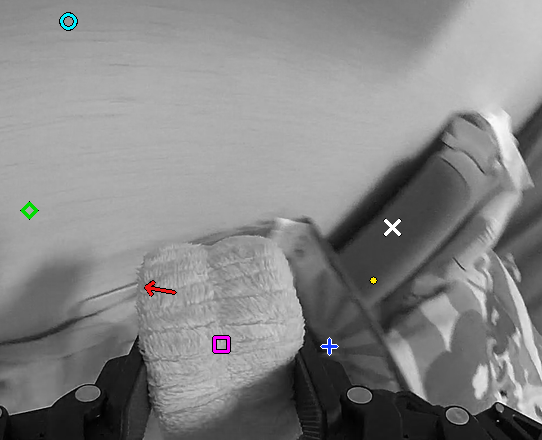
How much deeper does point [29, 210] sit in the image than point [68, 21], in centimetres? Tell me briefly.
Relative to point [68, 21], point [29, 210] is further back by 6.0 cm.
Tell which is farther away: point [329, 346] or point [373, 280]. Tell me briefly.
Between point [373, 280] and point [329, 346], the one that lies farther from the camera is point [373, 280].
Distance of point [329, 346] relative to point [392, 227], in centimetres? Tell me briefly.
The vector from point [392, 227] to point [329, 346] has a length of 26.4 cm.
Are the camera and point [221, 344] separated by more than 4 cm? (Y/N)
Y
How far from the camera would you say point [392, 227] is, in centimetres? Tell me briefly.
The distance between the lens and point [392, 227] is 55.9 cm.
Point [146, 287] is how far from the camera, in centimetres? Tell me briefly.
Point [146, 287] sits 10.0 cm from the camera.
